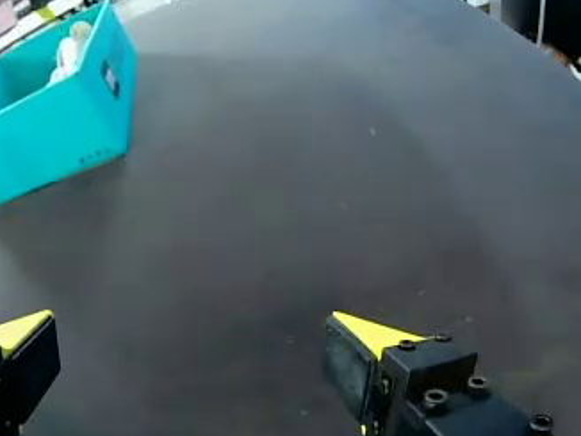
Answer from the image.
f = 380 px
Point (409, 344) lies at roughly 8.8 centimeters from the camera.
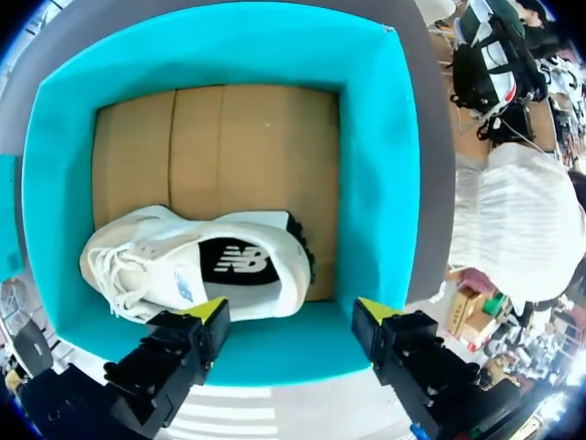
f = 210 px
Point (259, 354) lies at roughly 16.4 centimeters from the camera.
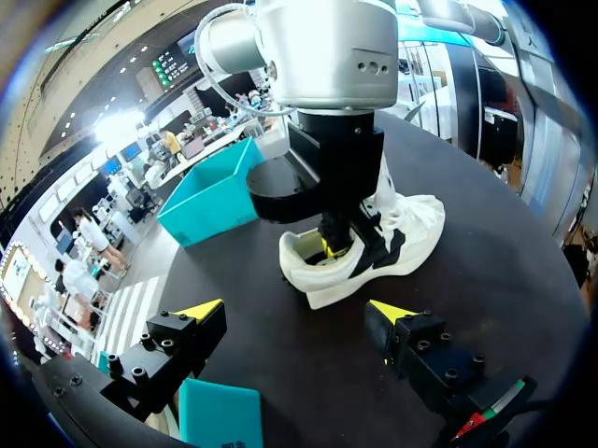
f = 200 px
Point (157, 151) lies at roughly 438.5 centimeters from the camera.
